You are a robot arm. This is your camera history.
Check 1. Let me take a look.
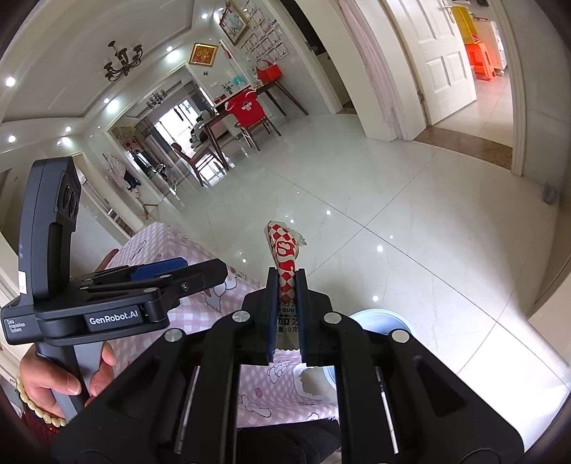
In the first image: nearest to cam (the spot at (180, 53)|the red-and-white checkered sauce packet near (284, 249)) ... red-and-white checkered sauce packet near (284, 249)
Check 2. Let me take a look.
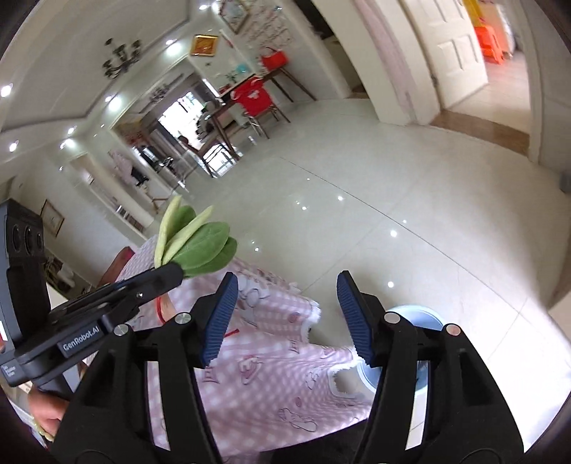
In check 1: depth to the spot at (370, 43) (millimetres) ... 923
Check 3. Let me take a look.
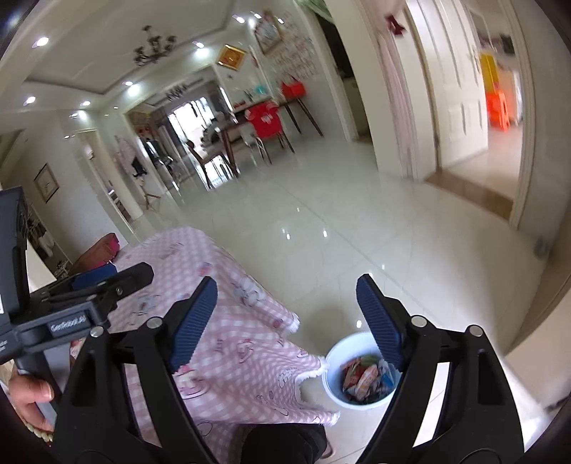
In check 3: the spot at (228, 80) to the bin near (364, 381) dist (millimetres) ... 4813
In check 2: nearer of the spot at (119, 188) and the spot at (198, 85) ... spot at (119, 188)
